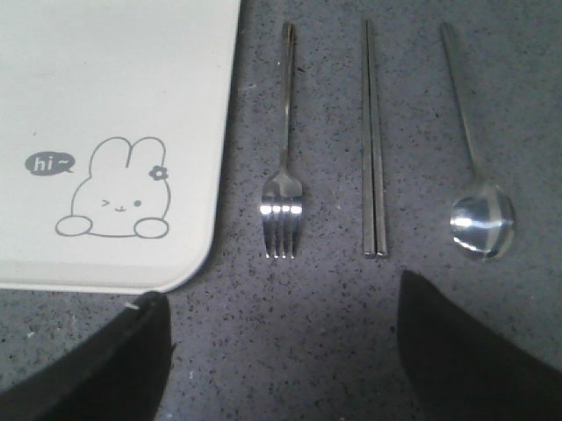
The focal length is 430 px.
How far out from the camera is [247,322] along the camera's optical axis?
0.237 meters

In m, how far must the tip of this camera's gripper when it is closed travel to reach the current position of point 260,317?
0.127

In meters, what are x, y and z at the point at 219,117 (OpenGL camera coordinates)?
(-0.040, 0.056, -0.293)

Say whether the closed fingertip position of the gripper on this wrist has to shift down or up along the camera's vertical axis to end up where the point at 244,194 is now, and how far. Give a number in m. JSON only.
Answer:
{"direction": "up", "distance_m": 0.036}

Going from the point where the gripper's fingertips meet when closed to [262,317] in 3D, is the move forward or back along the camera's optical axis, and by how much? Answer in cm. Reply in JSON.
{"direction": "forward", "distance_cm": 12.2}

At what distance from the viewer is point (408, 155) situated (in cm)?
28.0

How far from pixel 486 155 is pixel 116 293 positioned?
9.48 inches

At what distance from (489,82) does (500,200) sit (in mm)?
92

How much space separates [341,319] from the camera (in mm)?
237

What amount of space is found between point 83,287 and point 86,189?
2.70 inches

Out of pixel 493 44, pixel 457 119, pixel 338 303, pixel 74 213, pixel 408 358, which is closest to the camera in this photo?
pixel 408 358

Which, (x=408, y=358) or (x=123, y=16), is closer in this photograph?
(x=408, y=358)

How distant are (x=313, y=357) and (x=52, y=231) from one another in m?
0.171

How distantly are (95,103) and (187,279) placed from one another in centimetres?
14.9

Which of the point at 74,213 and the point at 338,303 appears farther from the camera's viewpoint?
the point at 74,213

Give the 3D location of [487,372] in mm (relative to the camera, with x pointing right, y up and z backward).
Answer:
(35, -29, -73)

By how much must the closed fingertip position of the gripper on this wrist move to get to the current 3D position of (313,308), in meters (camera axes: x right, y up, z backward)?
(0.017, -0.028, -0.123)

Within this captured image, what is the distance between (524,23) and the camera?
1.071ft

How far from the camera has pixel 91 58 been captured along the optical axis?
32.0cm

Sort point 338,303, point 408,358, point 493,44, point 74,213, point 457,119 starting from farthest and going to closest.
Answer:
point 493,44
point 457,119
point 74,213
point 338,303
point 408,358

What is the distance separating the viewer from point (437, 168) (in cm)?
27.5

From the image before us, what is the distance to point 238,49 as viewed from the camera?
322mm

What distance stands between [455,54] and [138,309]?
0.296 meters

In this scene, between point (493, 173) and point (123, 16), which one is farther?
point (123, 16)

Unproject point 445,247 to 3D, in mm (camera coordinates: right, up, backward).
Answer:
(97, -28, -252)

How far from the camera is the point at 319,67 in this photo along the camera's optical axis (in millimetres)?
313

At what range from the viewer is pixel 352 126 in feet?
0.954
